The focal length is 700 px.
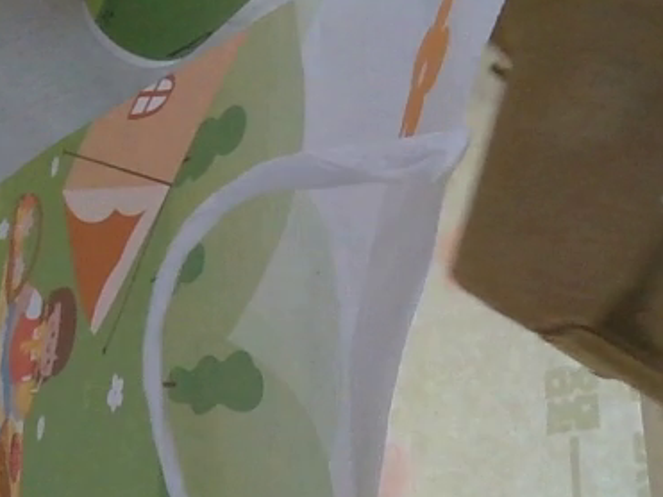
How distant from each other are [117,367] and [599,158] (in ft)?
0.462

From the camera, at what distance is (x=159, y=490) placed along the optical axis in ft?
0.535

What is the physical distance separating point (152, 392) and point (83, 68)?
24.1 cm

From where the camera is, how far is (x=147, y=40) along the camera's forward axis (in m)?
0.352

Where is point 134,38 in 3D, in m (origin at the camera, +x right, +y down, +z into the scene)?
(-0.096, -0.103, 0.352)

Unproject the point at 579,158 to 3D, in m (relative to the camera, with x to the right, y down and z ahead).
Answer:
(0.036, -0.013, 0.101)

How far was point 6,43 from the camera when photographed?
0.343 metres

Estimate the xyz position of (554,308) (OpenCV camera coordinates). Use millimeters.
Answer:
(35, 9, 109)

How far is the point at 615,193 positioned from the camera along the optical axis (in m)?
0.098

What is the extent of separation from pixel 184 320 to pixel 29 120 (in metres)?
0.218

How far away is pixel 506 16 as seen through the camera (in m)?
0.105

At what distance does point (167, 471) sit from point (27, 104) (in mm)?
240

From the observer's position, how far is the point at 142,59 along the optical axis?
37.0 cm

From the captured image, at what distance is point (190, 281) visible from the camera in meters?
0.167

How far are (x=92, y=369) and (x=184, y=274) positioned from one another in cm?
5.5

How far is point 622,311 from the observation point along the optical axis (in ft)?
0.331

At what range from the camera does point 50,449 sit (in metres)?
0.214
